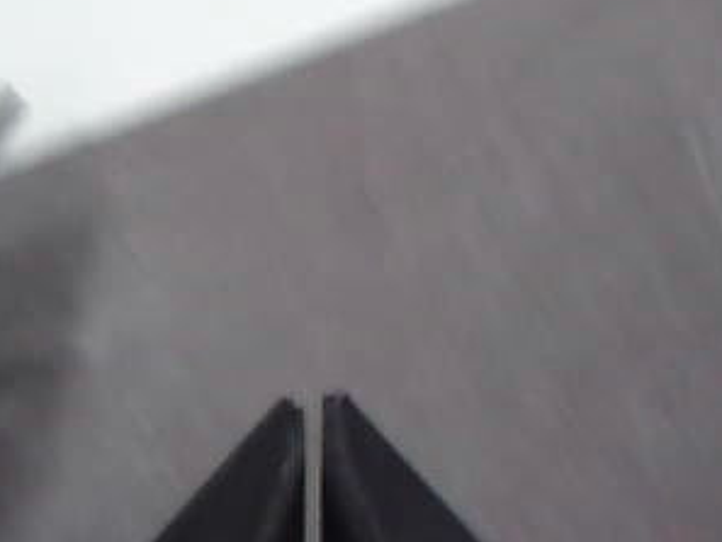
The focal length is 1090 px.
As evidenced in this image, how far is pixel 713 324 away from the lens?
373 millimetres

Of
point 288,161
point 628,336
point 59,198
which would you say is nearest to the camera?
point 628,336

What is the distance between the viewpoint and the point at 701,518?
312 mm

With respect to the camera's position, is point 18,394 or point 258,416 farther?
point 18,394

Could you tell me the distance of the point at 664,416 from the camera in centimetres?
34.6

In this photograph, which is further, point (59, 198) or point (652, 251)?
point (59, 198)

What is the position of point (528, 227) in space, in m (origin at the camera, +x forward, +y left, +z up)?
(0.457, -0.069, 0.018)

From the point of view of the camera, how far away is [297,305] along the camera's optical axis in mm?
464

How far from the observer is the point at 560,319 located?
0.40m

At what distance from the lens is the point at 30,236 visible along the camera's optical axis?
2.012 feet

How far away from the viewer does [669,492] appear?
1.059 feet

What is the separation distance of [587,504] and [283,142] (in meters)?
0.33

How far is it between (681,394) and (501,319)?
0.258 ft

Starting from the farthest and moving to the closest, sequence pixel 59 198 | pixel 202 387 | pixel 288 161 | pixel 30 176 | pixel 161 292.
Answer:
pixel 30 176 → pixel 59 198 → pixel 288 161 → pixel 161 292 → pixel 202 387

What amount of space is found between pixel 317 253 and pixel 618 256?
5.46 inches

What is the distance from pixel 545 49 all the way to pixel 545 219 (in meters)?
0.17

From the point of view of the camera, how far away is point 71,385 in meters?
0.47

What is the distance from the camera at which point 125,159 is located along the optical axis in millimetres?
664

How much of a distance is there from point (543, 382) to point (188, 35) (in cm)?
41.8

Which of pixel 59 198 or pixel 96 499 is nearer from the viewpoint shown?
pixel 96 499

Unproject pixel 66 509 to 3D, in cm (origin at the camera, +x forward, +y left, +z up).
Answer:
(40.3, 10.7, -8.6)

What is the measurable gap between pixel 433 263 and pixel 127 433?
14.1 centimetres

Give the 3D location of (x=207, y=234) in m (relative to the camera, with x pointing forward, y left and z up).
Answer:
(0.545, 0.077, 0.018)
